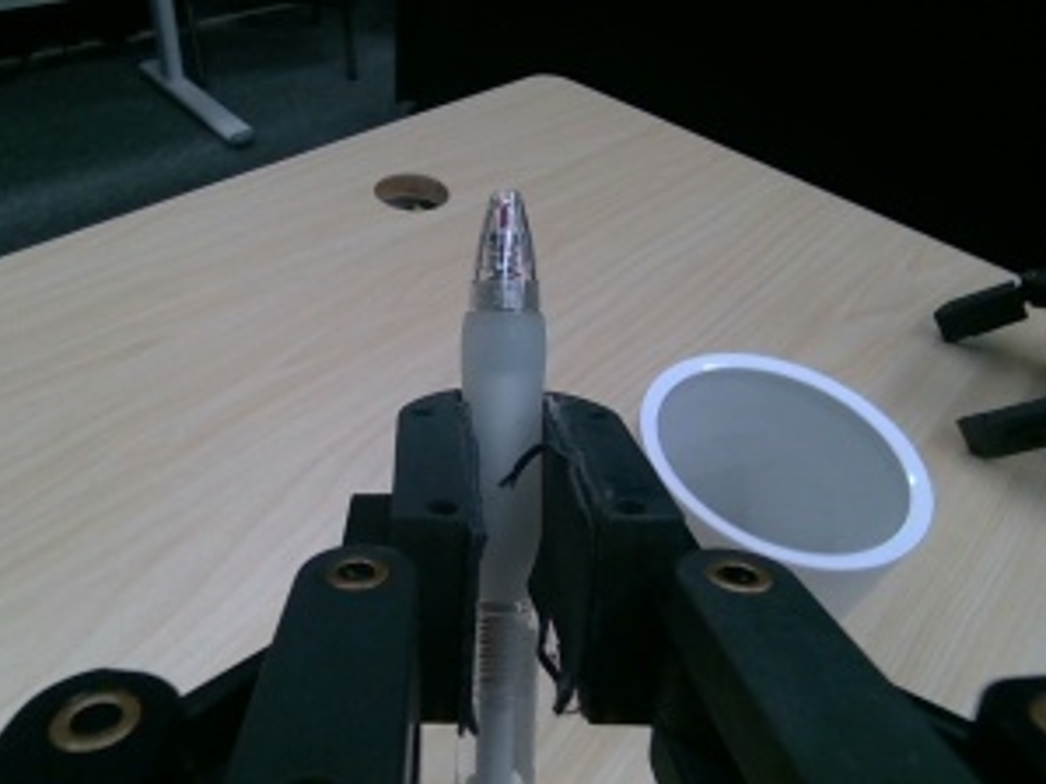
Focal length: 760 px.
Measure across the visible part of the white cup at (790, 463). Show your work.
True size ≈ 8.6 cm
Edges: (641, 404), (931, 519)
Apparent size = √((931 - 641)² + (519 - 404)²) = 312 px
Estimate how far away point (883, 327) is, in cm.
44.3
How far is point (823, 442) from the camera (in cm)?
25.9
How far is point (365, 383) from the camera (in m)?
0.372
